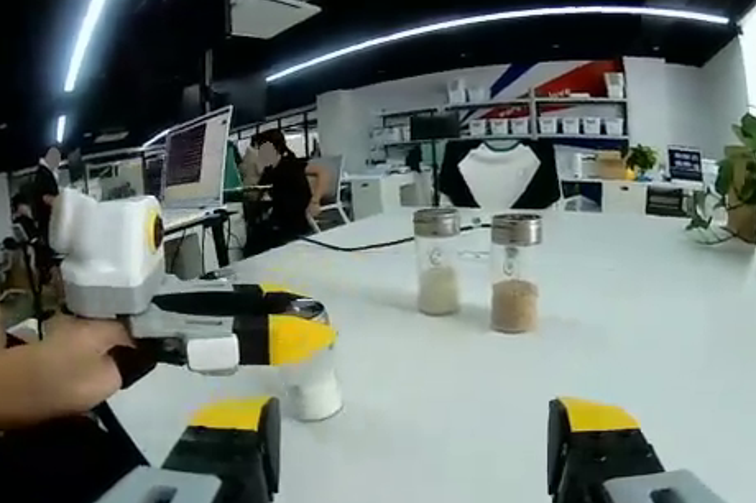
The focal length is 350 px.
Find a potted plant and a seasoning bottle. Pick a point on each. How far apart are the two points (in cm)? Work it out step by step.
Potted plant: at (641, 158), depth ≈ 247.2 cm
Seasoning bottle: at (513, 230), depth ≈ 33.0 cm
Difference across the image ≈ 203.3 cm
Depth difference = 247.2 - 33.0 = 214.2 cm
Distance = sqrt(difference across the image^2 + depth difference^2) = sqrt(203.3^2 + 214.2^2) = 295.3 cm
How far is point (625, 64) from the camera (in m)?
3.723
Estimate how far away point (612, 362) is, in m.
0.275
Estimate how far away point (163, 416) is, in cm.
21.7
